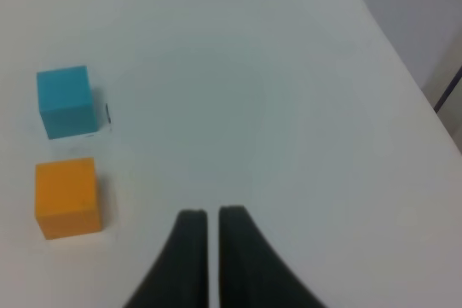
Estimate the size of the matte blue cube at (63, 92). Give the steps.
Physical size ≈ 5.4 cm
Endpoints: (60, 69), (71, 135)
Apparent size = √((71 - 60)² + (135 - 69)²) = 67 px
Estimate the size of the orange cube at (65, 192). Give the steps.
Physical size ≈ 5.2 cm
Endpoints: (61, 161), (71, 235)
Apparent size = √((71 - 61)² + (235 - 161)²) = 75 px
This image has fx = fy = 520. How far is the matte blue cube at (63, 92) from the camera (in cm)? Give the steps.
Depth = focal length · physical size / apparent size = 520 · 5.4 / 67 = 41.9 cm
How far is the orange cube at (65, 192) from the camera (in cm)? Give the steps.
Depth = focal length · physical size / apparent size = 520 · 5.2 / 75 = 36.1 cm
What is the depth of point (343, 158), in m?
0.425
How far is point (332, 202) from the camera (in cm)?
39.8
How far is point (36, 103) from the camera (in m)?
0.452
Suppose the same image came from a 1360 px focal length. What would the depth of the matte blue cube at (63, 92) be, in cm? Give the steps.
Depth = focal length · physical size / apparent size = 1360 · 5.4 / 67 = 109.6 cm
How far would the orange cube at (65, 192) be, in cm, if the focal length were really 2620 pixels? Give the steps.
Depth = focal length · physical size / apparent size = 2620 · 5.2 / 75 = 181.7 cm
